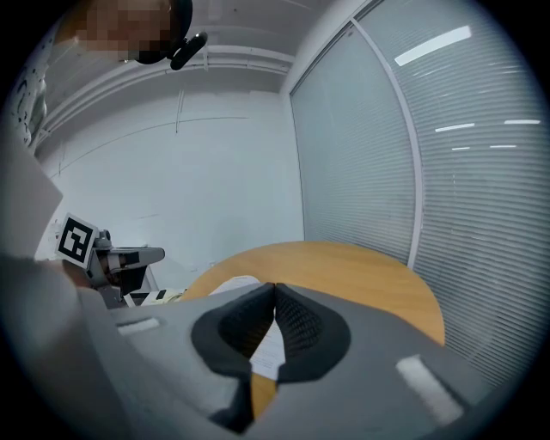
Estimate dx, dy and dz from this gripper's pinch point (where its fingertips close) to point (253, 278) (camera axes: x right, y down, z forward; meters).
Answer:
(-0.078, 0.167, 0.356)

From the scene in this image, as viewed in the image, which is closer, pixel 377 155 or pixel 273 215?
pixel 377 155

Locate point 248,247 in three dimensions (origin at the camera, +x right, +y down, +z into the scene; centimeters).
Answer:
(-33.7, 34.4, 159.8)

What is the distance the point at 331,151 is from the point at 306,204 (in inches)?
23.92

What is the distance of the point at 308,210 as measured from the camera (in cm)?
137.0

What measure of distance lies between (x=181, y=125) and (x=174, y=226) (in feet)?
4.056

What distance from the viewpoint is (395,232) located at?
0.562m

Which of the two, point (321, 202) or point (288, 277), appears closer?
point (288, 277)

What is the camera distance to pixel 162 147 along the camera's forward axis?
113.2 centimetres

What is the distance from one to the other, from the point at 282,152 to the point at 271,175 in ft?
1.162

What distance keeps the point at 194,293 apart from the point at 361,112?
4.389ft

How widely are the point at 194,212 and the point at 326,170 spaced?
4.770 feet

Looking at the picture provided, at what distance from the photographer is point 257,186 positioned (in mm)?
1544

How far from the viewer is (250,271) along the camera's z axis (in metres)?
0.614

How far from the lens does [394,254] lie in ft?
1.876

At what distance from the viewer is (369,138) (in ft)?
1.999

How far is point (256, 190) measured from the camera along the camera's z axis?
1.545 meters

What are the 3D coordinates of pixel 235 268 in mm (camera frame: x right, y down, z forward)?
(-209, 253, 648)

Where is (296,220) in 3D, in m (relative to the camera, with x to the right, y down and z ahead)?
(0.259, -0.003, 1.554)

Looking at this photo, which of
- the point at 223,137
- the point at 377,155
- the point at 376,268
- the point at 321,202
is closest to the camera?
the point at 376,268

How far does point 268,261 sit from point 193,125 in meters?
1.777

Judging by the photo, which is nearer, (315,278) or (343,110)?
(315,278)

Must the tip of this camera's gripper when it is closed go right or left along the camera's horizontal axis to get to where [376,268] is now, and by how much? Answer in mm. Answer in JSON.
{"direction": "right", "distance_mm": 462}

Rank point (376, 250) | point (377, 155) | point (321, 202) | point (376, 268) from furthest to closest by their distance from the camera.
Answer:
point (321, 202) > point (376, 250) > point (377, 155) > point (376, 268)

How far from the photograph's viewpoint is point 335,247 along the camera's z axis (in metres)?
0.774

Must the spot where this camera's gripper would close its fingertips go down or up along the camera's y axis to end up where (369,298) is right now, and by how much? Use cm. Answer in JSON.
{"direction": "down", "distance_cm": 20.4}

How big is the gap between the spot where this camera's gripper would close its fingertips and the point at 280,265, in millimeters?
567
